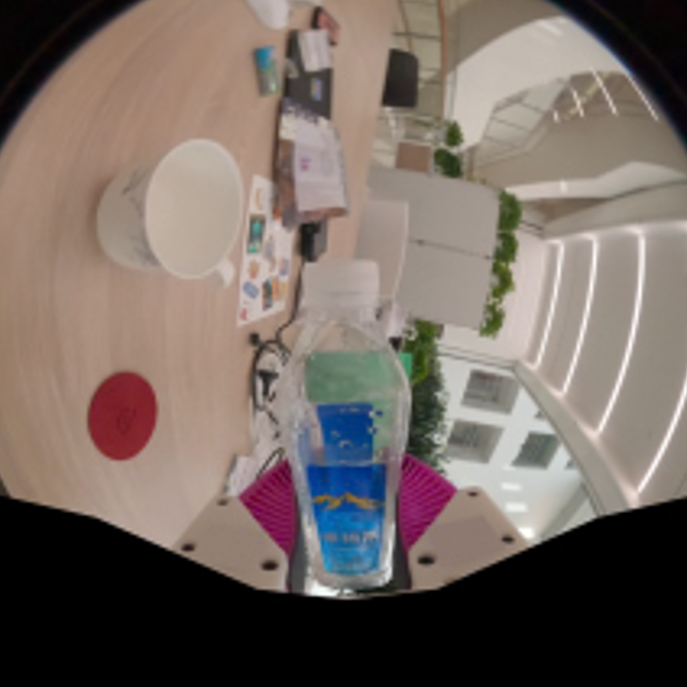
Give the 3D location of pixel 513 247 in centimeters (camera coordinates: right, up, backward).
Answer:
(187.7, 105.8, -258.9)

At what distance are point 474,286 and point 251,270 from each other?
9.239ft

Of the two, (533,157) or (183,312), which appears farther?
(533,157)

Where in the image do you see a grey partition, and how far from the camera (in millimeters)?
(429,241), 2700 millimeters

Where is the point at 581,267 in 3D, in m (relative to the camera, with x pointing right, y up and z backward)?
(5.393, 1.725, -4.464)

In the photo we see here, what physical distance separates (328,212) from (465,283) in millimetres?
2609

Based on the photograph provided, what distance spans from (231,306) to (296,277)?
20.4 centimetres

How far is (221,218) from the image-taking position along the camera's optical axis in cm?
17.1

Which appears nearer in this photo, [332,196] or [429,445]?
[332,196]

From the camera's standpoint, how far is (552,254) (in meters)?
5.529

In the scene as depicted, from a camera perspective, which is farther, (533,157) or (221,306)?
(533,157)

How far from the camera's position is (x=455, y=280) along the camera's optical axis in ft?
8.985

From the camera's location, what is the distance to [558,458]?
4.273 m

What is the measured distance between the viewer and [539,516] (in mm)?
3882

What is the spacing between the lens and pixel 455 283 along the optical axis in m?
2.747

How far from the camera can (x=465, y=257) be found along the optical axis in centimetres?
265.2

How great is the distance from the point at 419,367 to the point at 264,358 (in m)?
2.924

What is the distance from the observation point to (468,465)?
5379mm
